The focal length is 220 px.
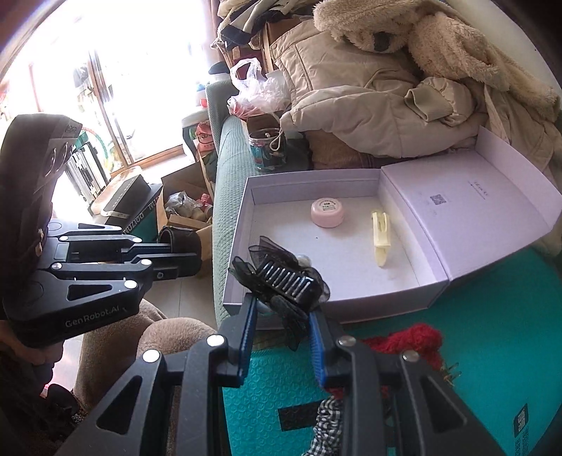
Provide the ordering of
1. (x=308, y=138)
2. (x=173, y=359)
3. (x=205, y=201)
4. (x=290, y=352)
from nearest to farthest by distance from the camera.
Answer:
(x=173, y=359) → (x=290, y=352) → (x=308, y=138) → (x=205, y=201)

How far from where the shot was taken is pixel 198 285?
30.76 inches

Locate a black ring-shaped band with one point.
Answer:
(183, 251)

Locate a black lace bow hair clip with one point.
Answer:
(285,281)

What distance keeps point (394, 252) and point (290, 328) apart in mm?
216

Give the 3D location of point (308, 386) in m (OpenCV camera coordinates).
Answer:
(0.027, 0.135, 0.168)

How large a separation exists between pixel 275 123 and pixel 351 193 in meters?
0.239

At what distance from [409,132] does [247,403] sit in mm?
418

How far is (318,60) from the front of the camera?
1.029 ft

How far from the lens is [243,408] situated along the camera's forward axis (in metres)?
0.157

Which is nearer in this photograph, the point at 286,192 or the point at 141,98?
the point at 286,192

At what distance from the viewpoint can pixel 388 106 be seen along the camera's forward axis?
264 millimetres

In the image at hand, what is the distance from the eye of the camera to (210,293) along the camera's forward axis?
0.751 meters

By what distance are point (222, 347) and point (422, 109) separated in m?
0.401

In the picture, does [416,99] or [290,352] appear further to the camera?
[416,99]

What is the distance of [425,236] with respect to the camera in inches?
8.16

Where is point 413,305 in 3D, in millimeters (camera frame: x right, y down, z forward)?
(144, 67, 192)

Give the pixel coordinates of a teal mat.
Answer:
[492, 333]

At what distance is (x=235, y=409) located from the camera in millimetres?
157

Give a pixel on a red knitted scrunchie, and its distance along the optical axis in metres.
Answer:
(411, 342), 0.129 metres

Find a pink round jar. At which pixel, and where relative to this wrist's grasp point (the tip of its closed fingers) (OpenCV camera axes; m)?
(327,211), offset (0.068, -0.080, 0.172)

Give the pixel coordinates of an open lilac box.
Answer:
(432, 281)

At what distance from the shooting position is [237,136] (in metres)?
0.659
